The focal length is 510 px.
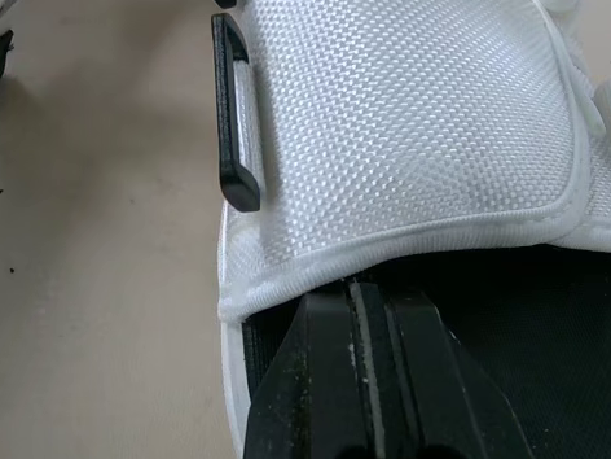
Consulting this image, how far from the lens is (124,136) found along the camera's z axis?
16.6cm

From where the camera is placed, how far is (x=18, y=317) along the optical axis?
12.9 centimetres

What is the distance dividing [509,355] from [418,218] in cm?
4.4

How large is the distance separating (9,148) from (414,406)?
15.1 cm

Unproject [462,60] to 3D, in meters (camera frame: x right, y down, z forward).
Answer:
(0.034, -0.037, 0.110)

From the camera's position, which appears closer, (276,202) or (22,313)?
(276,202)

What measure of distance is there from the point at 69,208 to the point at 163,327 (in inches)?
1.91

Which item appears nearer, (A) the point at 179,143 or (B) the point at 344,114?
(B) the point at 344,114

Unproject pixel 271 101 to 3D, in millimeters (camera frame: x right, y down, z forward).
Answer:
(-7, -26, 103)

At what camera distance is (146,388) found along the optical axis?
0.122m

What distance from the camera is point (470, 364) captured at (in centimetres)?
6.7

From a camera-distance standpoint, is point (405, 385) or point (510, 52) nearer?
point (405, 385)

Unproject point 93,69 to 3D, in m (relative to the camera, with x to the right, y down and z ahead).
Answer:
(-0.075, -0.057, 0.181)

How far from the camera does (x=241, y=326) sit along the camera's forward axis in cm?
9.6

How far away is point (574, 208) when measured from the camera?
0.102 meters

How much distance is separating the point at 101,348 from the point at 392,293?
82 millimetres

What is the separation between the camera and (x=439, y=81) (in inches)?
4.05

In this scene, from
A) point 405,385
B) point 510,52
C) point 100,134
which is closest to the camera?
point 405,385

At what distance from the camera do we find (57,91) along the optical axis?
0.173 meters

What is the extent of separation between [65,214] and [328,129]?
0.091 metres

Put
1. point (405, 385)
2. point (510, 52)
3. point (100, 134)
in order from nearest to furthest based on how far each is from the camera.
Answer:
point (405, 385), point (510, 52), point (100, 134)

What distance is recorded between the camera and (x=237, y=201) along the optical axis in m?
0.090

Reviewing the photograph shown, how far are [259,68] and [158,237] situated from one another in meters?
0.062
